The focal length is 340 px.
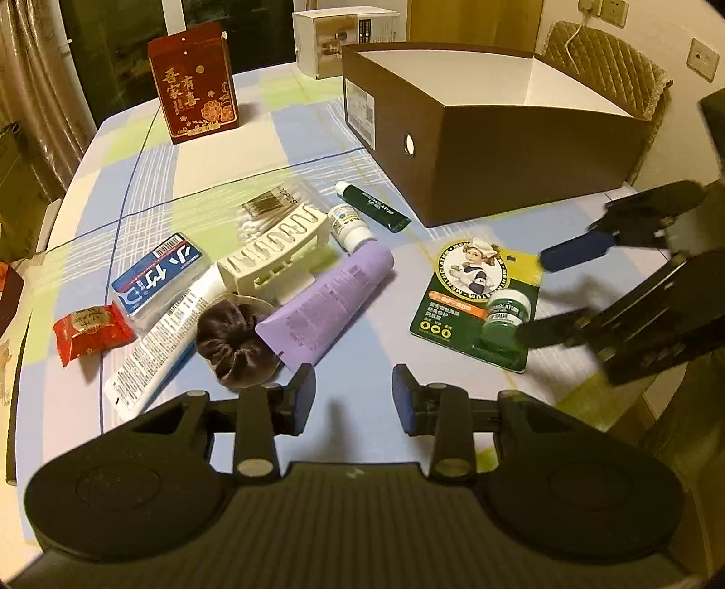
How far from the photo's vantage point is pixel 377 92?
300mm

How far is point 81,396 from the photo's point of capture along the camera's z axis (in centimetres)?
19.5

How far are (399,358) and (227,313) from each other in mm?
117

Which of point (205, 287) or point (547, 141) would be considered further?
point (547, 141)

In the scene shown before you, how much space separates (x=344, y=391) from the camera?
0.210 m

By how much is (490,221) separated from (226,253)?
25.0cm

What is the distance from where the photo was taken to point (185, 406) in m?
0.084

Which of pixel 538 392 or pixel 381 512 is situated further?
pixel 538 392

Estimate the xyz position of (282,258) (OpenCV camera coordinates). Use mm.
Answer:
(-50, -21, 228)

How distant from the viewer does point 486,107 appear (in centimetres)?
21.2

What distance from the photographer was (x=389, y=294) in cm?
25.6

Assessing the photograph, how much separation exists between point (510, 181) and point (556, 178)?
0.072m

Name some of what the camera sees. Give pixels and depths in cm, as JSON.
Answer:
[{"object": "purple squeeze tube", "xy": [326, 304], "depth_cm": 22.3}]

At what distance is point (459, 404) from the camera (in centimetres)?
8.9

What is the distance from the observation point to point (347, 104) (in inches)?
15.59

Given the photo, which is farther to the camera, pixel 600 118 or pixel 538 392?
pixel 600 118

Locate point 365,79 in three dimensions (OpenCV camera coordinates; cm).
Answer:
(1.1, -22.7, 31.5)

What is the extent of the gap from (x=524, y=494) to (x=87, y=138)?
76.47 inches
